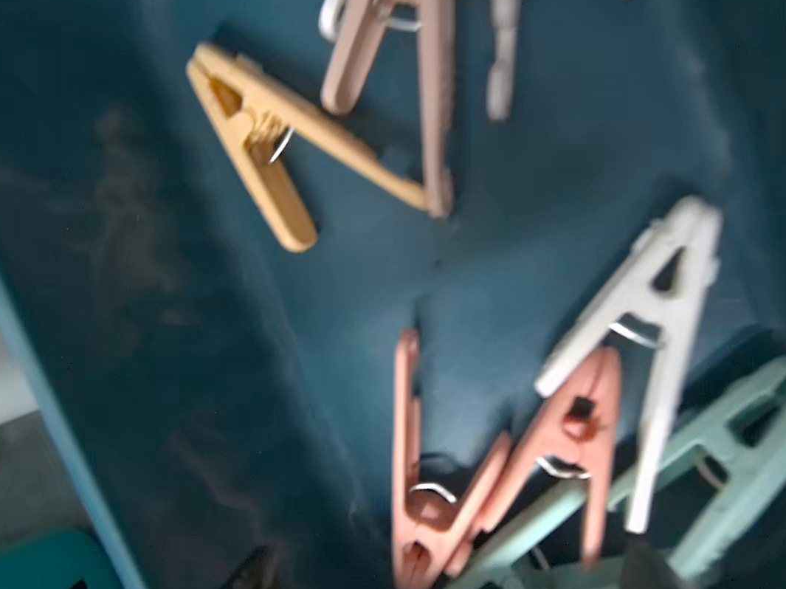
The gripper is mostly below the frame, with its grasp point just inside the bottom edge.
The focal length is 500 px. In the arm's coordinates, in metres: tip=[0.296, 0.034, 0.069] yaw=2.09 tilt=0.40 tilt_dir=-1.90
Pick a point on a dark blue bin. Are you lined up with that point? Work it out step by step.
Dark blue bin: at (52, 321)
Where the gripper would land: (487, 455)
Gap right in the image ≈ -0.085 m
Gap up in the image ≈ 0.042 m
Image right, in the arm's axes = (cos(yaw), sin(yaw)) = (cos(2.09), sin(2.09)) = (-0.496, 0.868)
Image up, in the arm's axes = (-sin(yaw), cos(yaw)) = (-0.868, -0.496)
Move = gap right × image right + gap up × image up = -0.085 × (-0.496, 0.868) + 0.042 × (-0.868, -0.496) = (0.006, -0.095) m
Target = tip + move = (0.296, 0.034) + (0.006, -0.095) = (0.302, -0.061) m
Distance to move = √(0.006² + (-0.095)²) = 0.095 m
Lined up (within 0.02 m)? 0.095 ≥ 0.02, so no
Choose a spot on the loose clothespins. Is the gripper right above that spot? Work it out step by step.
Loose clothespins: at (480, 497)
Where the gripper would land: (487, 455)
Gap right in the image ≈ -0.001 m
Gap up in the image ≈ -0.011 m
Image right, in the arm's axes = (cos(yaw), sin(yaw)) = (cos(2.09), sin(2.09)) = (-0.496, 0.868)
Image up, in the arm's axes = (-sin(yaw), cos(yaw)) = (-0.868, -0.496)
Move = gap right × image right + gap up × image up = -0.001 × (-0.496, 0.868) + (-0.011) × (-0.868, -0.496) = (0.010, 0.005) m
Target = tip + move = (0.296, 0.034) + (0.010, 0.005) = (0.306, 0.039) m
Distance to move = √(0.010² + 0.005²) = 0.011 m
Lined up (within 0.02 m)? 0.011 < 0.02, so yes
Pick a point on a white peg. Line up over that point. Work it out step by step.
White peg: at (657, 321)
Where the gripper would land: (487, 455)
Gap right in the image ≈ 0.041 m
Gap up in the image ≈ 0.041 m
Image right, in the arm's axes = (cos(yaw), sin(yaw)) = (cos(2.09), sin(2.09)) = (-0.496, 0.868)
Image up, in the arm's axes = (-sin(yaw), cos(yaw)) = (-0.868, -0.496)
Move = gap right × image right + gap up × image up = 0.041 × (-0.496, 0.868) + 0.041 × (-0.868, -0.496) = (-0.056, 0.015) m
Target = tip + move = (0.296, 0.034) + (-0.056, 0.015) = (0.240, 0.049) m
Distance to move = √((-0.056)² + 0.015²) = 0.058 m
Already lined up (within 0.02 m)? 0.058 ≥ 0.02, so no
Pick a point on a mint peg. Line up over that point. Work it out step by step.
Mint peg: at (773, 421)
Where the gripper would land: (487, 455)
Gap right in the image ≈ 0.068 m
Gap up in the image ≈ 0.019 m
Image right, in the arm's axes = (cos(yaw), sin(yaw)) = (cos(2.09), sin(2.09)) = (-0.496, 0.868)
Image up, in the arm's axes = (-sin(yaw), cos(yaw)) = (-0.868, -0.496)
Move = gap right × image right + gap up × image up = 0.068 × (-0.496, 0.868) + 0.019 × (-0.868, -0.496) = (-0.050, 0.050) m
Target = tip + move = (0.296, 0.034) + (-0.050, 0.050) = (0.246, 0.084) m
Distance to move = √((-0.050)² + 0.050²) = 0.071 m
Already lined up (within 0.02 m)? 0.071 ≥ 0.02, so no
